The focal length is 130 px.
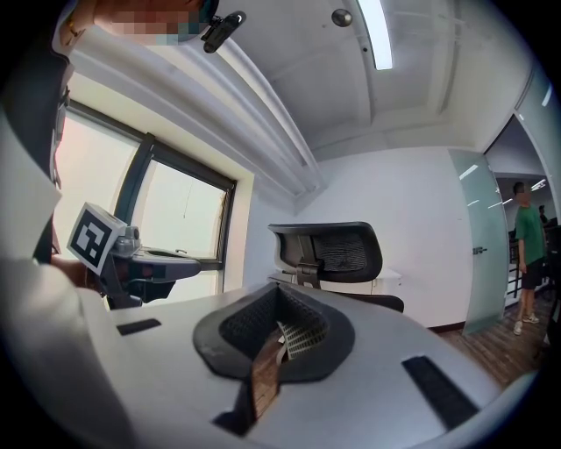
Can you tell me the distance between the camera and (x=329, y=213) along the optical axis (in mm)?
1846

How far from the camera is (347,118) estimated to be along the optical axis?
6.405ft

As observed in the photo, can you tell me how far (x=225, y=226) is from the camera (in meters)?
1.291

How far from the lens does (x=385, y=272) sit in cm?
106.8

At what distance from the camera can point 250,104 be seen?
0.745 metres

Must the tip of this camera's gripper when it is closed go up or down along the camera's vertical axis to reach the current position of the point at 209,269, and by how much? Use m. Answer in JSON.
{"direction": "down", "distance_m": 0.398}

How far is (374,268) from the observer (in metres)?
0.283

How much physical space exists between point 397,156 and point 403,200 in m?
0.691

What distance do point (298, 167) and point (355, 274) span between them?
139.7cm

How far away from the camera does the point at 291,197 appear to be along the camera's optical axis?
2.096 metres

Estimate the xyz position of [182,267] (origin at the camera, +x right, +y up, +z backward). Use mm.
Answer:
(-125, -58, -141)

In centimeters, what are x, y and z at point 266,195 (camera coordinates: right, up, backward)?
(-16.9, 28.9, -146.3)

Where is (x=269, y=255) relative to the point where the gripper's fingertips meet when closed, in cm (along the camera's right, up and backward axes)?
(-12.3, -32.9, -135.5)

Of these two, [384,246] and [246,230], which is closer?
[246,230]

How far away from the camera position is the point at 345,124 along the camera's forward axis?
2079 mm

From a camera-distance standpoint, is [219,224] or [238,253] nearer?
[238,253]

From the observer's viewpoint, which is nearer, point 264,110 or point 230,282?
point 264,110

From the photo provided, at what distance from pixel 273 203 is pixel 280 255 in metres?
1.202

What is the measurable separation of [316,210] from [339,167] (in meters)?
0.782

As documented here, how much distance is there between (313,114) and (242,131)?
5.690 feet

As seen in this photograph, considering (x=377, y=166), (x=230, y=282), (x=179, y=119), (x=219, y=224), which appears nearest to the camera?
(x=179, y=119)

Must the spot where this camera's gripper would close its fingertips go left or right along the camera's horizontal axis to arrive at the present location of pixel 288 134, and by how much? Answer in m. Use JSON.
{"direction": "right", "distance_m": 0.072}

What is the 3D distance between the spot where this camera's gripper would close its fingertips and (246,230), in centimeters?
109.1

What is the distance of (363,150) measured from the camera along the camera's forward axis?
6.218 feet

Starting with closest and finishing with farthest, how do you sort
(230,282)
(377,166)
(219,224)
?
1. (230,282)
2. (219,224)
3. (377,166)

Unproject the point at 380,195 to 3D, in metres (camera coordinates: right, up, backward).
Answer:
(1.328, 0.343, -1.506)

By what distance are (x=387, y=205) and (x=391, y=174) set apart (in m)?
0.461
